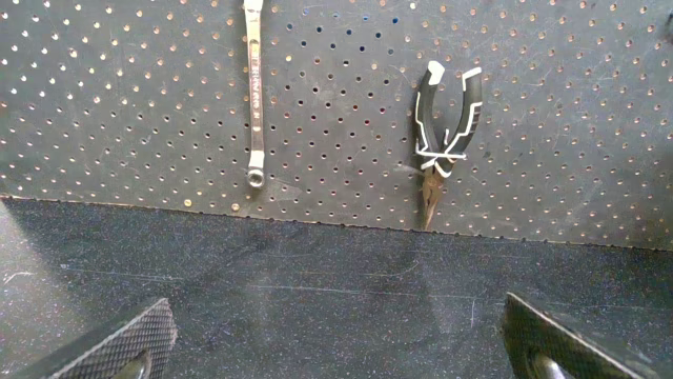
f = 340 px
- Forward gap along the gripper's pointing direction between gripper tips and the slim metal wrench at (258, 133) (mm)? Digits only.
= 248
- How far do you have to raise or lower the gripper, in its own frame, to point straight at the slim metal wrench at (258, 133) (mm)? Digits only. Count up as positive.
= -25
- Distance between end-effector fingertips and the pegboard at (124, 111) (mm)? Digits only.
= 326
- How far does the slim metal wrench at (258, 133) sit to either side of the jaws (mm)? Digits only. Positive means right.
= -86
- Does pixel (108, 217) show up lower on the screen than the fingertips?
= no
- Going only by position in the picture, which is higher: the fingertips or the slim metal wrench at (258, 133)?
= the slim metal wrench at (258, 133)
